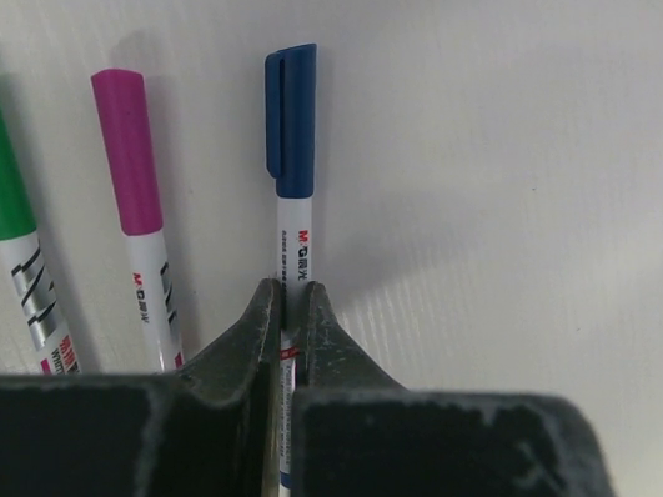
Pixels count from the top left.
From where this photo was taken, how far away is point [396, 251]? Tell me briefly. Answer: Looks like 157 millimetres.
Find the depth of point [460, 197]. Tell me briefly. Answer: 157 millimetres.
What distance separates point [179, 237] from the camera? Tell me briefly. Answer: 140 millimetres or so.
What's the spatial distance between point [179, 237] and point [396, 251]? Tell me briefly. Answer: Around 67 millimetres.
